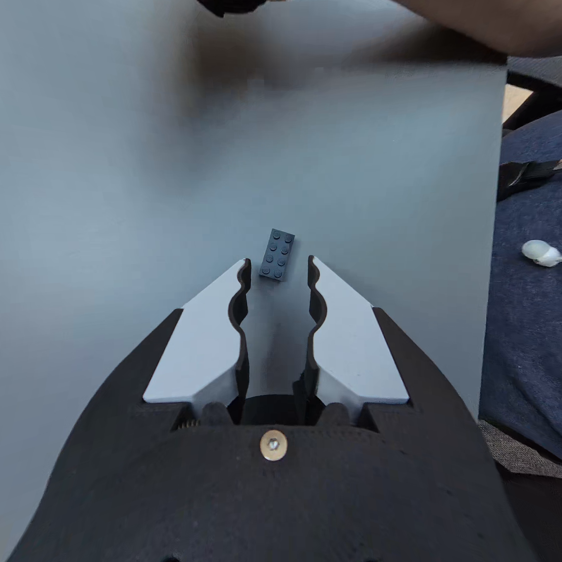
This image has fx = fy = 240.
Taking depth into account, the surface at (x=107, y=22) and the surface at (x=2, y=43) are 69 millimeters apart.
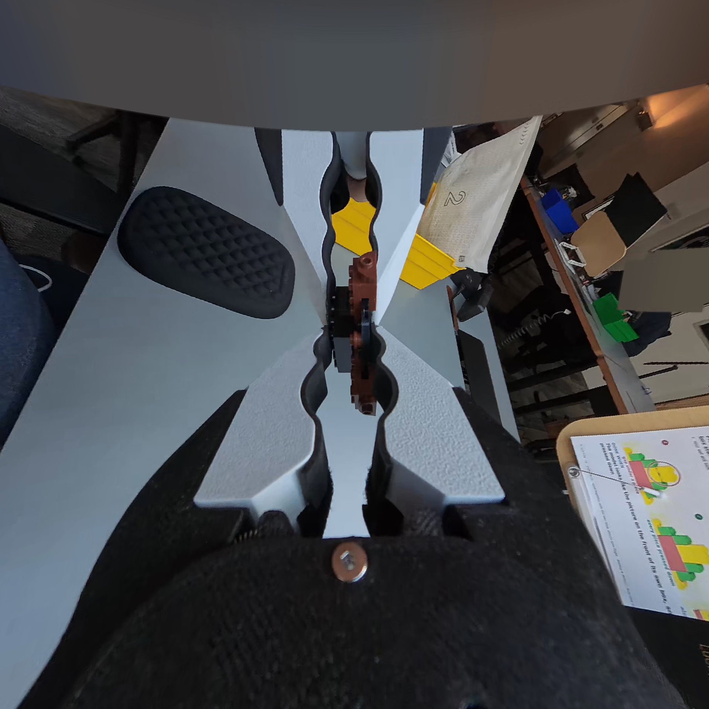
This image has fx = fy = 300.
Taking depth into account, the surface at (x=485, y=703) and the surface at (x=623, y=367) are 2225 millimeters apart.
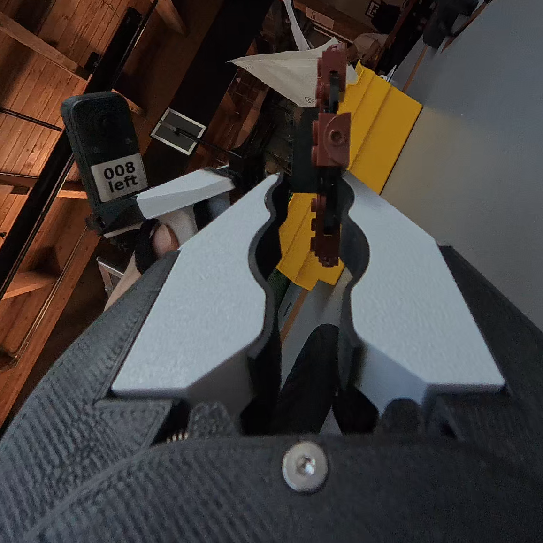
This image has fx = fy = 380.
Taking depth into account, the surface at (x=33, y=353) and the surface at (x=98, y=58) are 3875 millimeters apart.
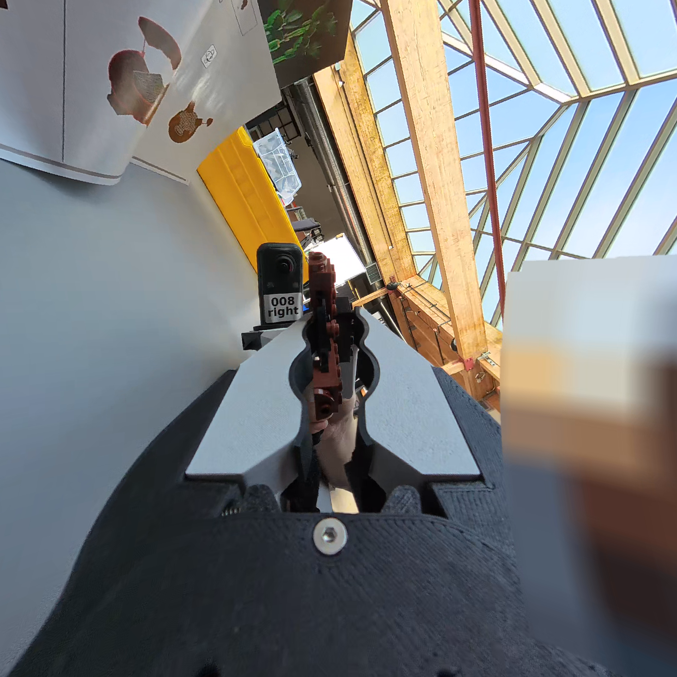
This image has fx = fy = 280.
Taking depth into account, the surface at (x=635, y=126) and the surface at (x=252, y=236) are 6743 millimeters apart.
